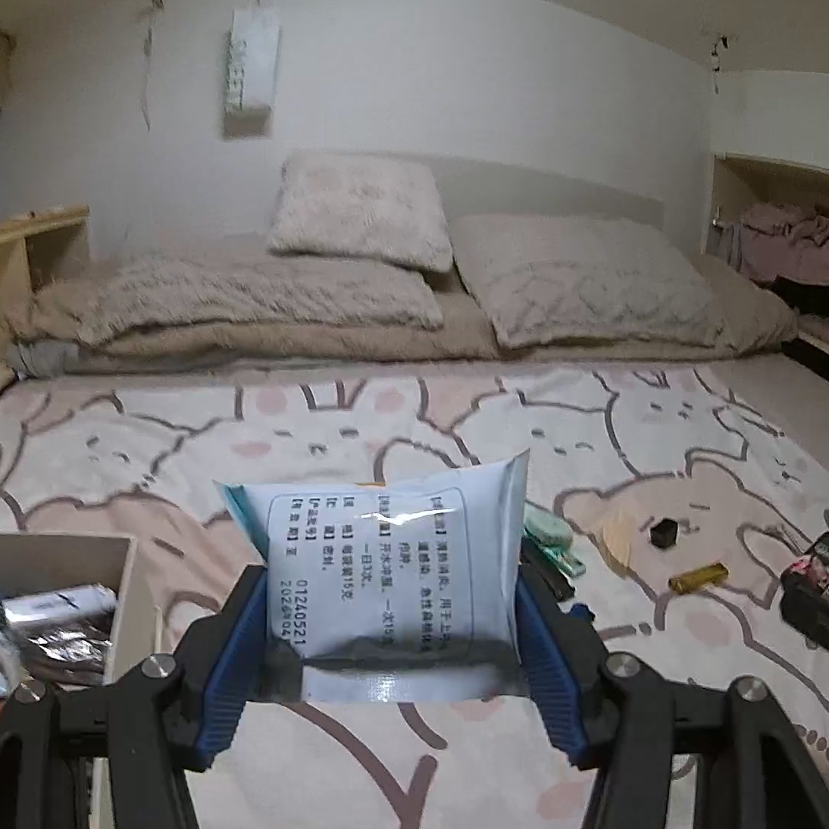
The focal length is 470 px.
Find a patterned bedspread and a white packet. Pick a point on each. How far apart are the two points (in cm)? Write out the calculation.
Patterned bedspread: at (442, 810), depth ≈ 21.5 cm
White packet: at (392, 587), depth ≈ 10.3 cm
Difference across the image ≈ 18.2 cm
Depth difference = 21.5 − 10.3 = 11.2 cm
Straight-line distance = √(difference across the image² + depth difference²) = √(18.2² + 11.2²) = 21.4 cm
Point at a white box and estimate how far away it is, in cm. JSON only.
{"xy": [1, 557], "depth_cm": 23.5}
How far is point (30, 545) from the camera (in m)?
0.240
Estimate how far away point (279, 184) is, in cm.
100.8
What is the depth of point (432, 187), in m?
0.945
